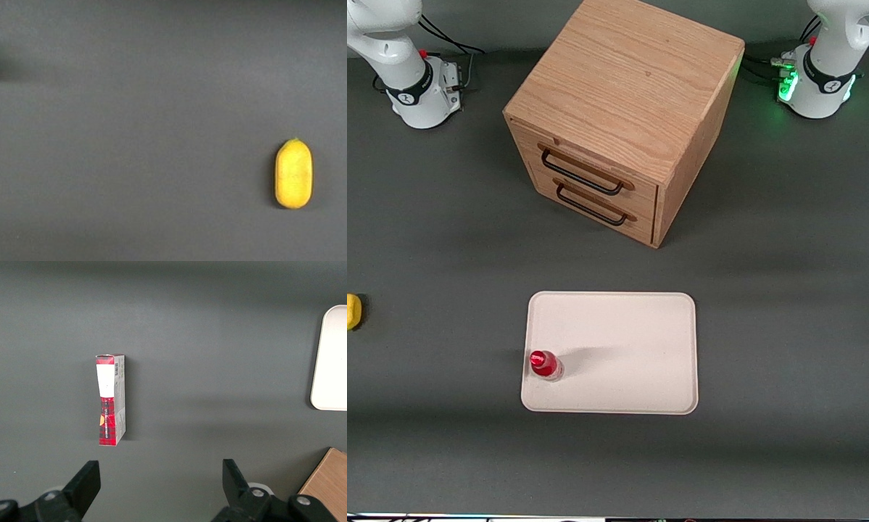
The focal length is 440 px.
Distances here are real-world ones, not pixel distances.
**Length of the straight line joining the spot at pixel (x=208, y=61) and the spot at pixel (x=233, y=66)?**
about 33 millimeters

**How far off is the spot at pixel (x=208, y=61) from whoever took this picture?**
about 579 millimeters

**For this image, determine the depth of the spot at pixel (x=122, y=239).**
about 595 millimeters

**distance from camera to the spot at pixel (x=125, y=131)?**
about 590 millimeters

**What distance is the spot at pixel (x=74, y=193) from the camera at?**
about 598 millimeters

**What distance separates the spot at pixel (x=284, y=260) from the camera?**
about 578 millimeters

